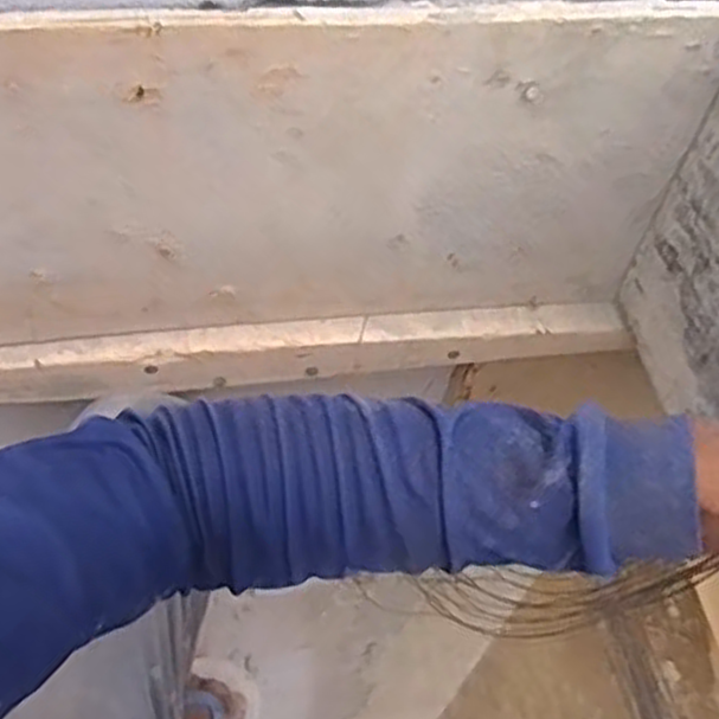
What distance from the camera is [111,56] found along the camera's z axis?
1.410 ft

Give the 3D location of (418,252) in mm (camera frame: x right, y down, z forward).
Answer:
(37, -71, 603)

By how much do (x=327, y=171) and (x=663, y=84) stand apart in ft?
0.634

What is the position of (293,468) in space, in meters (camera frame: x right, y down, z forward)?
(-0.028, 0.044, 0.363)

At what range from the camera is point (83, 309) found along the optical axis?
57.5cm

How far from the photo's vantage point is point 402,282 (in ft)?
2.054

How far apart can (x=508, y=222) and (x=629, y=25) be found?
147mm

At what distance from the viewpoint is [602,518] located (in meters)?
0.341

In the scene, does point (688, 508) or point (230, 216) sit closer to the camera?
point (688, 508)

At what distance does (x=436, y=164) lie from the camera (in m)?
0.540

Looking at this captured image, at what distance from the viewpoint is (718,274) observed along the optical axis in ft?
1.804

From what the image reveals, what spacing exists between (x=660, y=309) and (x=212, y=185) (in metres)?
0.304

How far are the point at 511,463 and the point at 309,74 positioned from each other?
23.5 centimetres

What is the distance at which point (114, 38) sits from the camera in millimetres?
423

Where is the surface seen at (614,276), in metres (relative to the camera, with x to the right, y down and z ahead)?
(0.178, -0.059, 0.660)

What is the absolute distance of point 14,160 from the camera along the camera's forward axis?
0.467 meters

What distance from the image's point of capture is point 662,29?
492 millimetres

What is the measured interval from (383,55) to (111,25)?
0.458ft

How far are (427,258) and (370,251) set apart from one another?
0.041m
